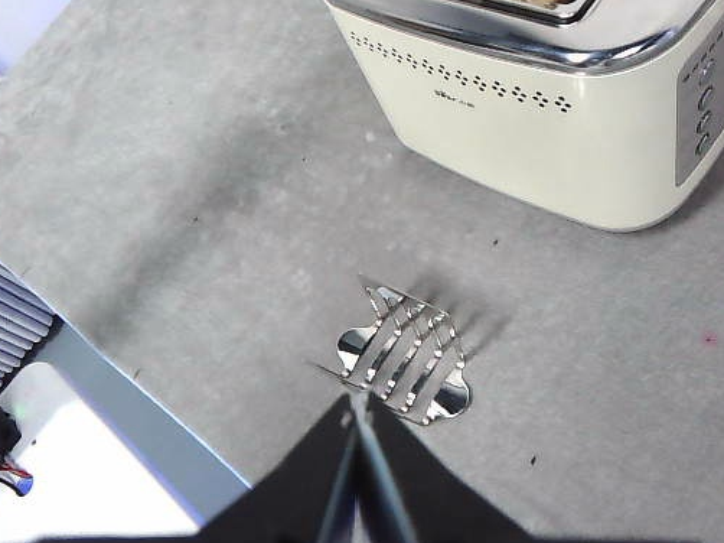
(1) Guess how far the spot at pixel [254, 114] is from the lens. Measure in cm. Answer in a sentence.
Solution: Measured from the camera, the spot at pixel [254, 114] is 66.5 centimetres away.
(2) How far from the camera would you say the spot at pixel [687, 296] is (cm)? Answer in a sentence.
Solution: The camera is separated from the spot at pixel [687, 296] by 42.0 centimetres.
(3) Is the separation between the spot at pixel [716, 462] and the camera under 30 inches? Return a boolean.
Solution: true
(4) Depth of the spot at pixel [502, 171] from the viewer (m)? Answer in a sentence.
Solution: The range from the camera to the spot at pixel [502, 171] is 0.456 metres.
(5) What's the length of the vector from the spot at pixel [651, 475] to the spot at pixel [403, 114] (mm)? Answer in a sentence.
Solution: The distance separating the spot at pixel [651, 475] and the spot at pixel [403, 114] is roughly 293 millimetres.
